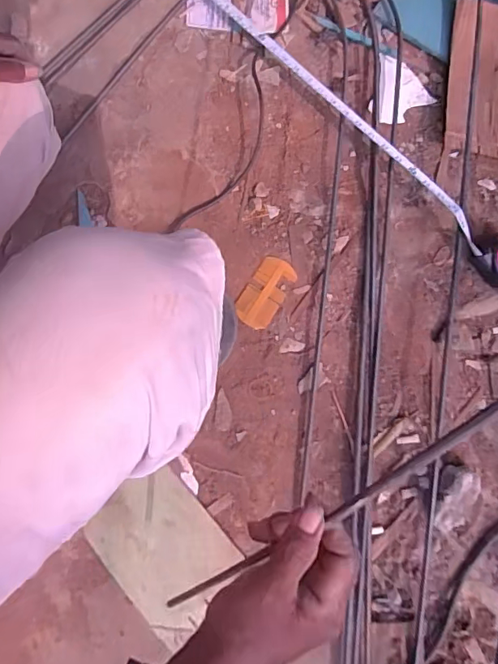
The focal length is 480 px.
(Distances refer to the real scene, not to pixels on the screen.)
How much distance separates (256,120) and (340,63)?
0.546 ft

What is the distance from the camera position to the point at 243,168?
2.276 feet

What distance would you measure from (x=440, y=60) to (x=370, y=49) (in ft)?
0.359

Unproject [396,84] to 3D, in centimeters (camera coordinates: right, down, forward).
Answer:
(23.3, -40.0, 70.0)

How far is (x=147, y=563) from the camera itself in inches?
26.96

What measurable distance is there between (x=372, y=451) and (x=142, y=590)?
332 millimetres

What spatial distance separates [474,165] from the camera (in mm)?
705

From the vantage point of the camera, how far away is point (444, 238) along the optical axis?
0.700m

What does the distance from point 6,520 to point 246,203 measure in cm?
53.3

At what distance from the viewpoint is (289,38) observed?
2.264 ft

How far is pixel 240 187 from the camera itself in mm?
694

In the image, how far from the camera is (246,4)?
68.1cm

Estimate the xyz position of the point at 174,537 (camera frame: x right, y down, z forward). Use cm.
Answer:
(-9.7, 23.2, 69.0)

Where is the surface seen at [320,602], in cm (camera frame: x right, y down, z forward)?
(4.5, 16.6, 39.0)

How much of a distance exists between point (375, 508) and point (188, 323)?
541mm

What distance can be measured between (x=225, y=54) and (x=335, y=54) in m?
0.176

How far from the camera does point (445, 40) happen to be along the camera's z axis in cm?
68.3

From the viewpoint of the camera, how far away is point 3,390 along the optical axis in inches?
8.84
